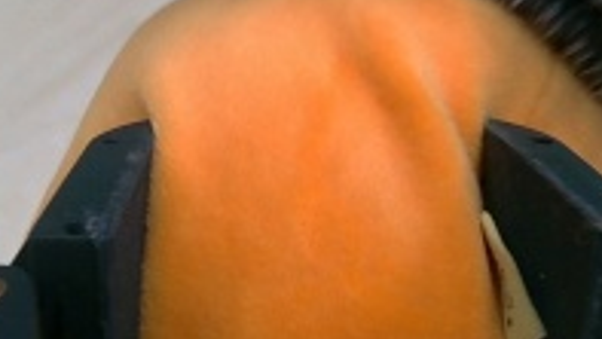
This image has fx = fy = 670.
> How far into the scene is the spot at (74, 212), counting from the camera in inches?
That's 3 inches.
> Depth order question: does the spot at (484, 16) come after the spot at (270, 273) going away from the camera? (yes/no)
yes
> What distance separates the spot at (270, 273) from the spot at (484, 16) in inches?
Estimated: 3 inches.
